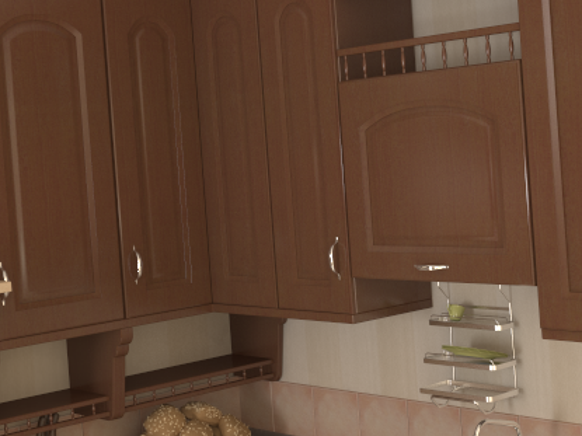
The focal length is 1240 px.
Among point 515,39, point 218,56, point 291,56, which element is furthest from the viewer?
point 218,56

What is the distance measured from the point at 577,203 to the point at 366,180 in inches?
25.5

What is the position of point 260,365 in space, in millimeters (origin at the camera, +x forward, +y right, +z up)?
(3921, -95, -459)

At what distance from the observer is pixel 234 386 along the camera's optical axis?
3.86 meters

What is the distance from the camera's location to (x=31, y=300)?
3.32 meters

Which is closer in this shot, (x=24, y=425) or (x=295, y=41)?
(x=295, y=41)

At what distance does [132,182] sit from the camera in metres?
3.52

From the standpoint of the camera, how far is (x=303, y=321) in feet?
12.7

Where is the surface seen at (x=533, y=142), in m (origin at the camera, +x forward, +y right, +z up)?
(2.74, 0.54, 0.17)

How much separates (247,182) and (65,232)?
0.52 meters

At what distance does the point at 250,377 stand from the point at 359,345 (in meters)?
0.42

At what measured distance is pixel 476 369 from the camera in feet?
11.0

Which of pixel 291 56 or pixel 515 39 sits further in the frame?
pixel 291 56

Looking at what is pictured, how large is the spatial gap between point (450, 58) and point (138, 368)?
139 centimetres

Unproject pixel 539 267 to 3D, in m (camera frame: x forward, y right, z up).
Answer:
(2.76, 0.55, -0.11)

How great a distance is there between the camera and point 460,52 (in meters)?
3.27

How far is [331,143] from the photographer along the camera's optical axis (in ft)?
10.6

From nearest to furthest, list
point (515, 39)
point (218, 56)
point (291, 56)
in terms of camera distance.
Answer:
point (515, 39) < point (291, 56) < point (218, 56)

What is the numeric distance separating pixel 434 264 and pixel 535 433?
1.83ft

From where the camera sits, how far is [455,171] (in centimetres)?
293

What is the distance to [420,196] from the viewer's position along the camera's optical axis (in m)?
3.02

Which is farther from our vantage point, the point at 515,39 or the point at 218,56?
the point at 218,56

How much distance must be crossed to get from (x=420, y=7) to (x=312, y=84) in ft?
1.24
